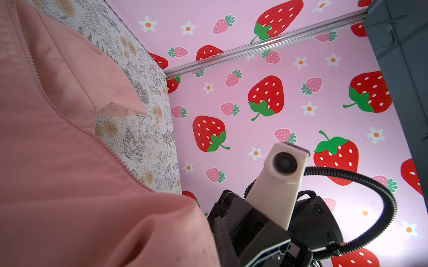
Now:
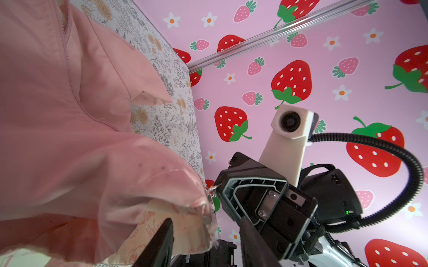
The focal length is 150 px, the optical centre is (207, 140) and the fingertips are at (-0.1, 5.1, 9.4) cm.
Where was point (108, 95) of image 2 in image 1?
[66, 106]
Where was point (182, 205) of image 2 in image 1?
out of view
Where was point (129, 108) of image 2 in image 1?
[93, 121]
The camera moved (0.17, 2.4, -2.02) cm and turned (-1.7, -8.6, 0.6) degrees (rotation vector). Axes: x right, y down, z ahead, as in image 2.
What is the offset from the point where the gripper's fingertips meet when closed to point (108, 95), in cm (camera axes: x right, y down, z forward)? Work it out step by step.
Same point in image 1: (66, 106)
Lens distortion: small, but non-square pixels can throw off triangulation
Depth ≈ 25.3 cm
Right of the camera ≈ -16.8 cm
Down from the camera ≈ -7.1 cm
Offset = (right, down, depth) - fingertips = (-16.8, -7.1, 25.3) - (-0.1, 5.1, 9.4) = (-16.7, -12.2, 15.9) cm
Between the fingers? no
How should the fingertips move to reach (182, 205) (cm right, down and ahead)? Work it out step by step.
Same point in image 1: out of view, so can't triangulate
Depth ≈ 9.4 cm
Right of the camera ≈ -1.6 cm
Down from the camera ≈ 3.9 cm
Offset = (right, down, depth) - fingertips = (-1.6, 3.9, 9.4) - (-0.1, 5.1, 9.4) = (-1.5, -1.2, 0.0) cm
Between the fingers? maybe
